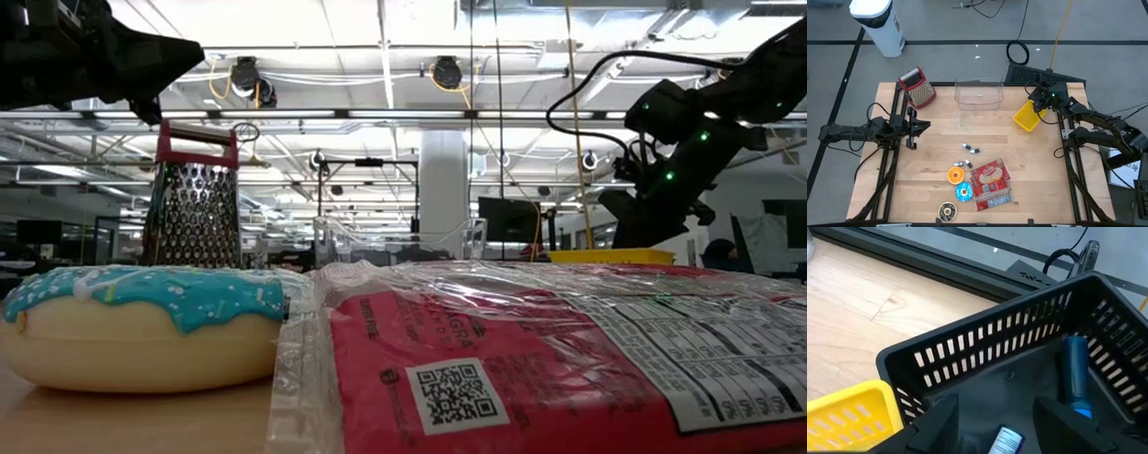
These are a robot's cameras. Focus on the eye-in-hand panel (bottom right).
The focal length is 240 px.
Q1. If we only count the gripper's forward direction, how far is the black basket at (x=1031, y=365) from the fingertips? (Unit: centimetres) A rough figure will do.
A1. approx. 8 centimetres

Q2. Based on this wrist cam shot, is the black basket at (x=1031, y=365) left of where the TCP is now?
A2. nope

